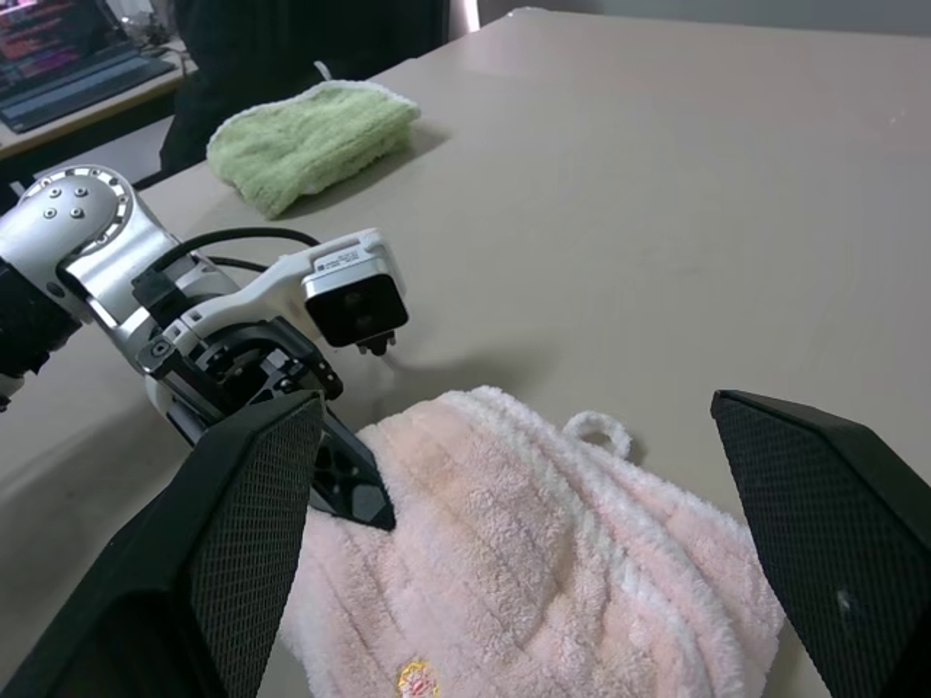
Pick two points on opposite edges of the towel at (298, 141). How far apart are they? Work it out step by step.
True size ≈ 17.6 cm
Edges: (225, 182), (391, 91)
Size in pixels = sqrt((391 - 225)^2 + (182 - 91)^2) = 189 px
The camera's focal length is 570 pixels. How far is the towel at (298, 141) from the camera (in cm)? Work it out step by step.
Distance = focal length * true size / size in pixels = 570 * 17.6 / 189 = 53.1 cm
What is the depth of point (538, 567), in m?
0.160
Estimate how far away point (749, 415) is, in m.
0.092
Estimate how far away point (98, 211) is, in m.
0.274
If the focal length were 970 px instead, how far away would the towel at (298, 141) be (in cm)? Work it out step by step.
Distance = focal length * true size / size in pixels = 970 * 17.6 / 189 = 90.3 cm
